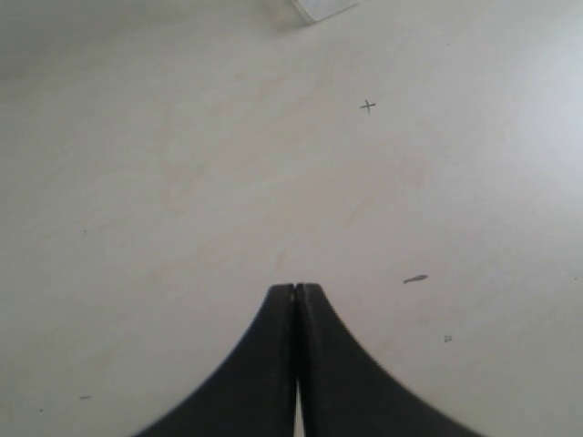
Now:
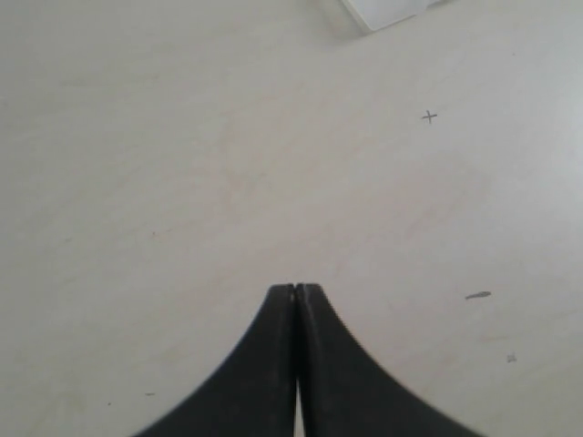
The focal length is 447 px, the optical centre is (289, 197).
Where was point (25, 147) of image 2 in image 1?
out of view
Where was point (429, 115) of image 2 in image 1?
[368, 104]
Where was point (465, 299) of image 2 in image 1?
[403, 283]
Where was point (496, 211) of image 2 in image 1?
[432, 198]
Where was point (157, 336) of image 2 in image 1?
[91, 336]
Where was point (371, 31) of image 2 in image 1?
[314, 21]
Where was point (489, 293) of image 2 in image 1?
[426, 276]
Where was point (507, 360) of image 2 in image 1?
[444, 341]
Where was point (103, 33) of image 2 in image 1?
[29, 20]
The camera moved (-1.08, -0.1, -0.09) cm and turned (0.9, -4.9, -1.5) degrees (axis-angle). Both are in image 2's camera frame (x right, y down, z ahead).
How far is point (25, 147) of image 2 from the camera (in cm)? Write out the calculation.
In image 1: out of view, so can't triangulate
Depth by eye ≈ 24.0 cm
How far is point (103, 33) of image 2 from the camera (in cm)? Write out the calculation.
In image 1: (29, 20)
Lens distortion: small
With the camera's turn undone = (29, 20) rotated by (-0.9, 4.9, 1.5) degrees = (84, 30)
Disparity in x = 84 - 103 = -19 px
Pixels from centre = 84 - 289 = -205 px
Depth = (focal length × move right - pixels from centre × move ahead) / disparity = (447 × (-1.08) - (-205) × (-0.09)) / (-19) = (-482.76 - 18.45) / (-19) = -501.21 / (-19) = 26.4 cm
